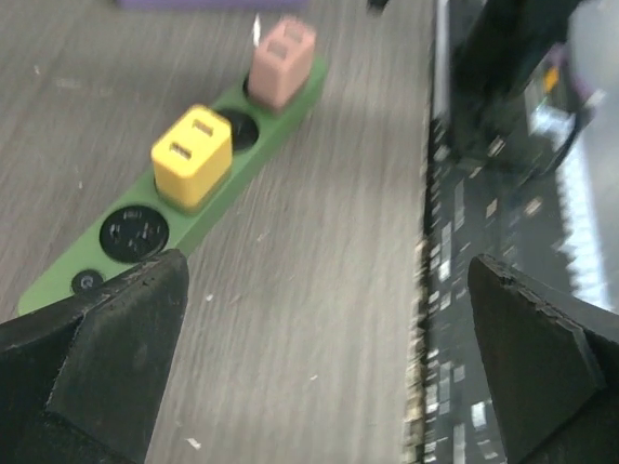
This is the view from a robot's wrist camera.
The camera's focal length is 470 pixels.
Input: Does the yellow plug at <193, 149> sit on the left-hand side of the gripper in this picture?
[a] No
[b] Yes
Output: b
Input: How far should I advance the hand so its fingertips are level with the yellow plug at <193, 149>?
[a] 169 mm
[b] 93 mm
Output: b
